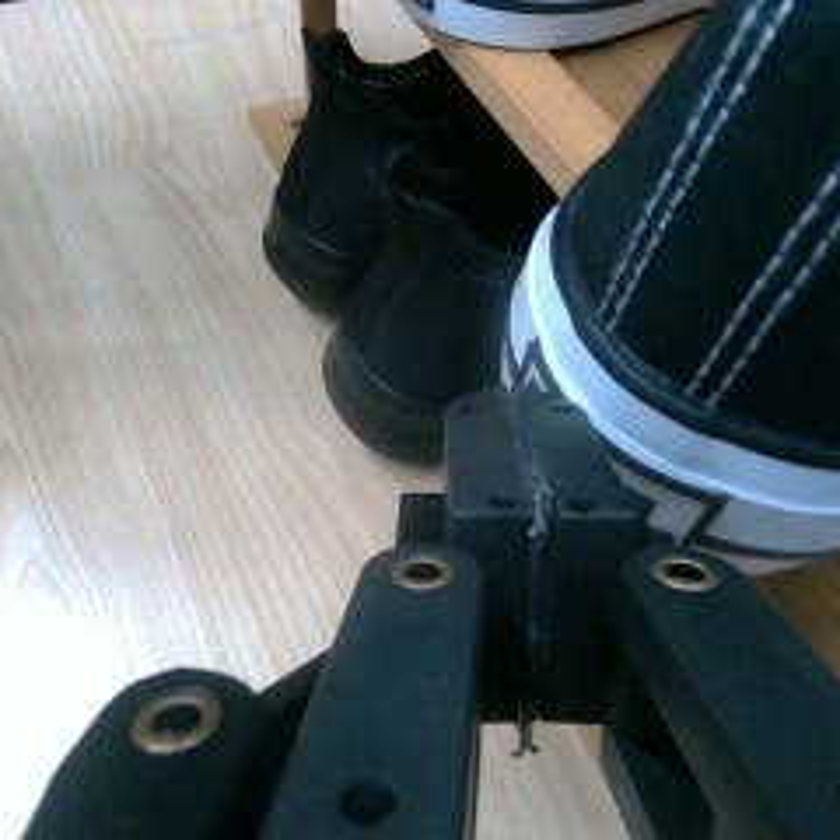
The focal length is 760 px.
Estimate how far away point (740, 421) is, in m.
0.123
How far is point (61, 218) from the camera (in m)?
0.414
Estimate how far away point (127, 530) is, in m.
0.317
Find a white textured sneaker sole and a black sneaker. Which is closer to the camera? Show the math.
White textured sneaker sole: pixel (764, 509), depth: about 12.7 cm
Black sneaker: pixel (414, 341), depth: about 28.8 cm
Compare the depths: 12.7 < 28.8
Answer: white textured sneaker sole
